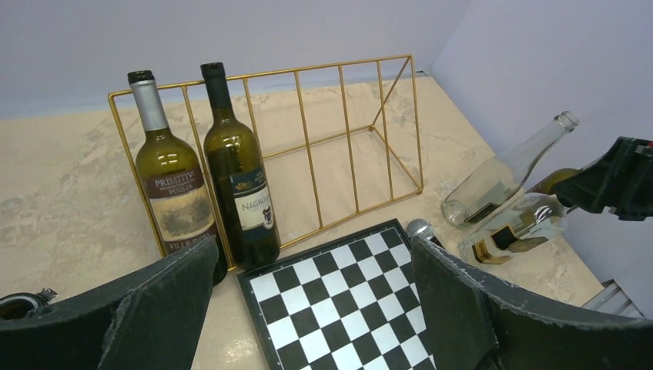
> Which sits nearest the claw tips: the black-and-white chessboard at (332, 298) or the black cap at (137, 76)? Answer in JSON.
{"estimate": "black cap"}
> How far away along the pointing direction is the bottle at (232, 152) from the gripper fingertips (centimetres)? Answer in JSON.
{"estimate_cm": 24.5}
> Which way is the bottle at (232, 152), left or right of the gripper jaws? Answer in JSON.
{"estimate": "left"}
